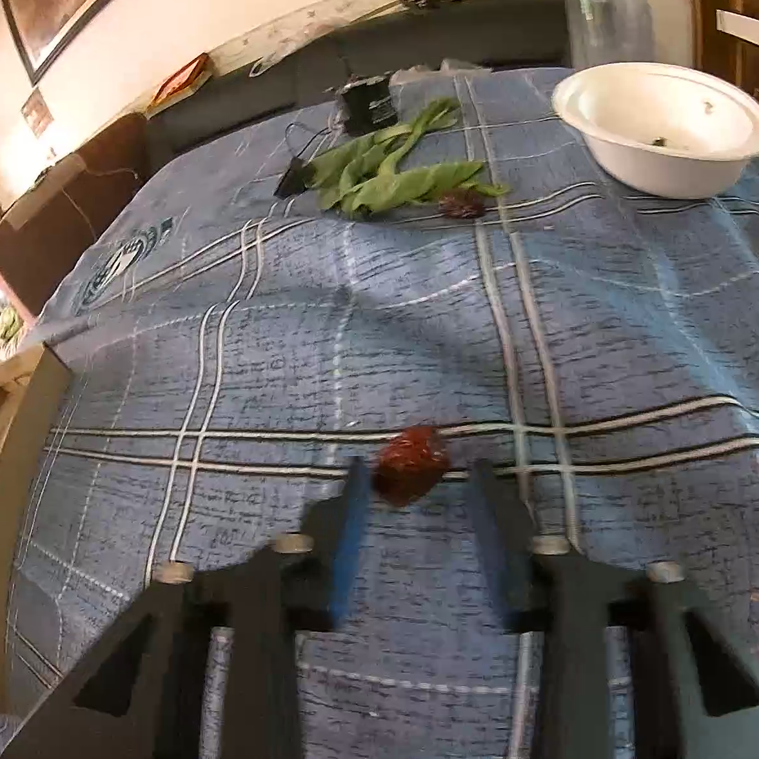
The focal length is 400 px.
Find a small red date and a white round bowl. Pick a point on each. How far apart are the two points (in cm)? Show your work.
Small red date: pixel (411, 462), depth ≈ 11.6 cm
White round bowl: pixel (666, 127), depth ≈ 20.5 cm
Difference across the image ≈ 27.3 cm
Depth difference = 20.5 - 11.6 = 8.9 cm
Distance = √(difference across the image² + depth difference²) = √(27.3² + 8.9²) = 28.7 cm
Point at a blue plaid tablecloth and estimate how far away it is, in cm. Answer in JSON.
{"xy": [614, 321], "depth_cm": 12.9}
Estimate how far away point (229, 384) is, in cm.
17.6
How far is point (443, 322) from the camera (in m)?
0.164
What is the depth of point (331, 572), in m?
0.071
